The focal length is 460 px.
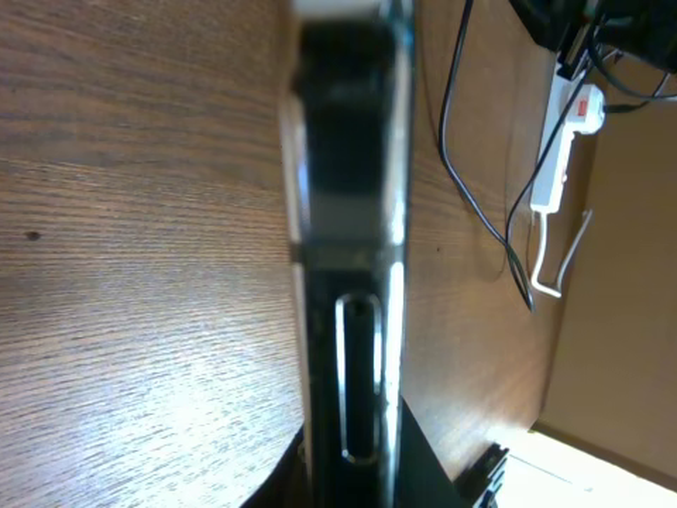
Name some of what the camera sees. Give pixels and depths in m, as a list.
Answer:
- phone (346,168): 0.048 m

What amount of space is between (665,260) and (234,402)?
0.849 metres

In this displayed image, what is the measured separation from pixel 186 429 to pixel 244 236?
8.7 cm

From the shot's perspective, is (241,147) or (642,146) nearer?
(241,147)

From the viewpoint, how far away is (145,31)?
158 millimetres

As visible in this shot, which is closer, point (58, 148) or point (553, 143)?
point (58, 148)

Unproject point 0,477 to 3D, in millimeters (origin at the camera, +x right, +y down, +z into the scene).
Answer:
(-105, 70, 149)

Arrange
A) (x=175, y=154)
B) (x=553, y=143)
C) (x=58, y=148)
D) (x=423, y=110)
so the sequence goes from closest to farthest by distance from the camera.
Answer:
(x=58, y=148) → (x=175, y=154) → (x=423, y=110) → (x=553, y=143)

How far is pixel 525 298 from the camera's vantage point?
2.032 ft

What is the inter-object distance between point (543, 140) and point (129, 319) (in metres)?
0.529

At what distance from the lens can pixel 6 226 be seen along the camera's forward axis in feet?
0.452

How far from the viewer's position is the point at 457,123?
0.356 m

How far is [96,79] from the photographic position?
0.149m

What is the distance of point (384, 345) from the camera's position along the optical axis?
56mm

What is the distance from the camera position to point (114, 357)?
171 millimetres

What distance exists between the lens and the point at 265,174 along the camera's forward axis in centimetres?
21.1

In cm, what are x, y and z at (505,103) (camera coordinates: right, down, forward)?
(16.0, -14.4, 42.8)

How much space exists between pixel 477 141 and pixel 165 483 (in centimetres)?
33.7
